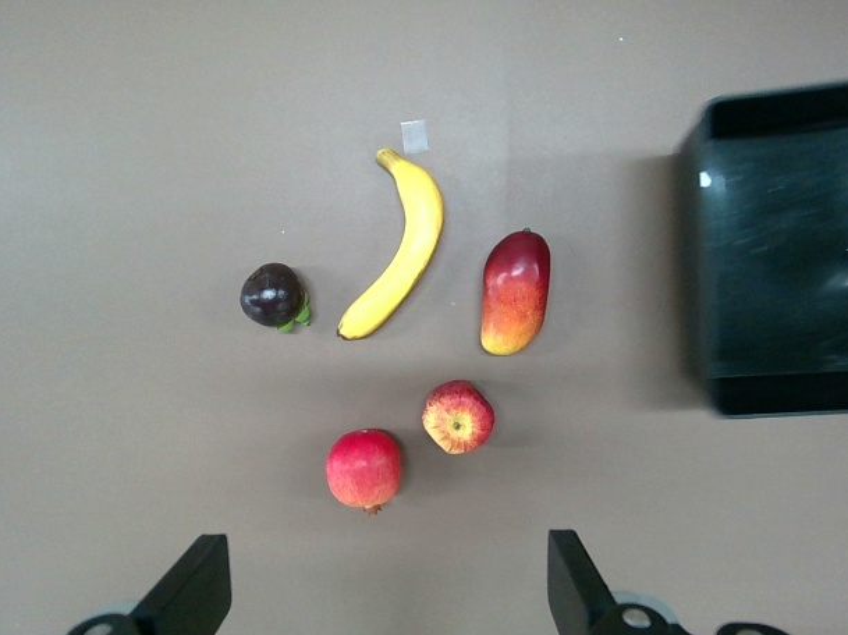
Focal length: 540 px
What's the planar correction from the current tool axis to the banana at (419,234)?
0.4 cm to the right; 13.1 cm up.
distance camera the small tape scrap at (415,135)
52.5 cm.
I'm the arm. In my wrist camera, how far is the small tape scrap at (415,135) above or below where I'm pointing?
22.9 cm up.
